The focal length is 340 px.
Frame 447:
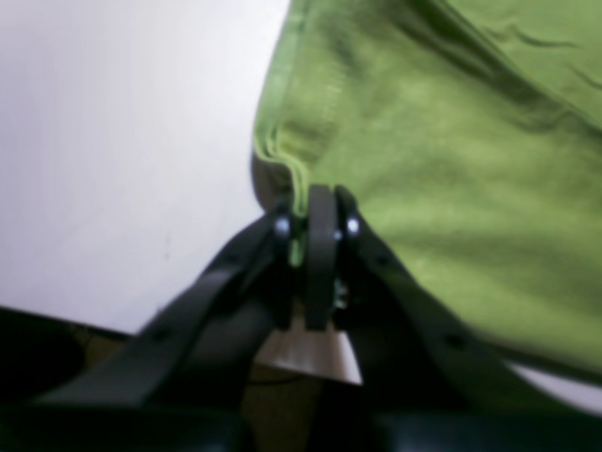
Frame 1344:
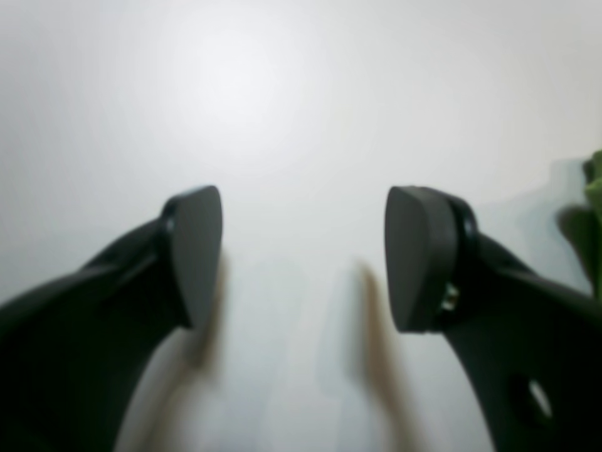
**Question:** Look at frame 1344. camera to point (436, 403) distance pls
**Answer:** 0.146m

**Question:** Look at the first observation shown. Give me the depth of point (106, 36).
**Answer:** 0.147m

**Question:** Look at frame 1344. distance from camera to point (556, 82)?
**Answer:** 0.176m

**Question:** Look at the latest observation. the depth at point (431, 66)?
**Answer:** 0.167m

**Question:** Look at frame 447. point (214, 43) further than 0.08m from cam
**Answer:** yes

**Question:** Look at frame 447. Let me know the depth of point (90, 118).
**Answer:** 0.143m

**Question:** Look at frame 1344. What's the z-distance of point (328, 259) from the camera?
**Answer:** 0.149m

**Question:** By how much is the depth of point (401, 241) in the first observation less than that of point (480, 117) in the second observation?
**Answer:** 0.026m

